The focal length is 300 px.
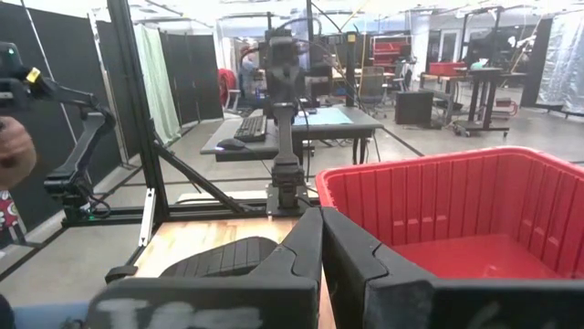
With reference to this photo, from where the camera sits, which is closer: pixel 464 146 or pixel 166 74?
pixel 464 146

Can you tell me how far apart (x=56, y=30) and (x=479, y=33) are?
5599mm

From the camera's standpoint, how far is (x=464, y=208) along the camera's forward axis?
644 millimetres

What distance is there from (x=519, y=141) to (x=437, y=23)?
231.3 cm

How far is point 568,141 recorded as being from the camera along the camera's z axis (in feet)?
11.839

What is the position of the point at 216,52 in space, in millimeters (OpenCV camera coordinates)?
(-1288, -1913, 4973)

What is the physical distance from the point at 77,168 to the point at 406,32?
5196 millimetres

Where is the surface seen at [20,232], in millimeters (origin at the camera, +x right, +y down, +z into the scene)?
(-2043, 492, 2203)

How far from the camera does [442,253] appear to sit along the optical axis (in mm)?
625

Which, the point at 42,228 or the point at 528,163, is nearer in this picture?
the point at 528,163

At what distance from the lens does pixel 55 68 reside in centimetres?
279.6

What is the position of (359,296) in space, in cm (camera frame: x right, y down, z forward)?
(1.4, 2.8, 6.4)

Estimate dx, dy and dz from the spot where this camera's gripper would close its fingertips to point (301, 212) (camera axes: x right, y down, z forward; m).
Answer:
(0.012, 0.108, 0.716)

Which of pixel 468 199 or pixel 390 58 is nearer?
pixel 468 199

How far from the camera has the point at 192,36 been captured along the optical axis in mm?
4864

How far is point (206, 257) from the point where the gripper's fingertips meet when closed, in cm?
52.3

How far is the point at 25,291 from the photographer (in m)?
1.745

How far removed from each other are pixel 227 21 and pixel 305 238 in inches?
211.42

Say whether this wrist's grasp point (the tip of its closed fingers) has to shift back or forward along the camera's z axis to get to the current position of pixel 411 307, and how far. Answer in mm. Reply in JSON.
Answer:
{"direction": "back", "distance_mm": 67}

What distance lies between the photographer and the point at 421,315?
0.040 m

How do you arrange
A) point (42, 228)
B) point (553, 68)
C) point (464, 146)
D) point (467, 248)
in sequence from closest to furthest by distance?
point (467, 248)
point (42, 228)
point (464, 146)
point (553, 68)

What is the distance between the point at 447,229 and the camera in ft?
2.159

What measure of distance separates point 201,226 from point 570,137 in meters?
4.784

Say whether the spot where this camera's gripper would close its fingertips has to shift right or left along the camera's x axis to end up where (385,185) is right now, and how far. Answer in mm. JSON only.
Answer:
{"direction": "right", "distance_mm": 181}

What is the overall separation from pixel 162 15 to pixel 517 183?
5.370 metres

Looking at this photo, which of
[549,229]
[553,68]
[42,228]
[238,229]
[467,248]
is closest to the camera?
[549,229]

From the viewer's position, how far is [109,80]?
11.488ft
